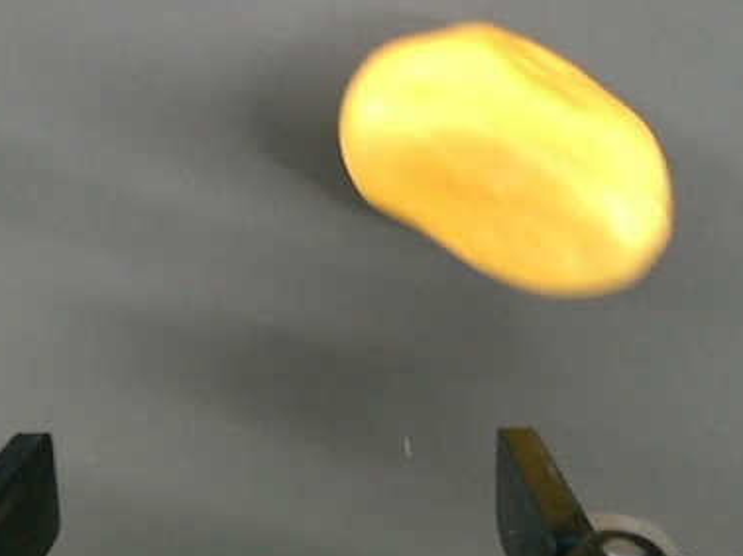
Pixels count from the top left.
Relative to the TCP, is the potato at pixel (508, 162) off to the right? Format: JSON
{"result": true}
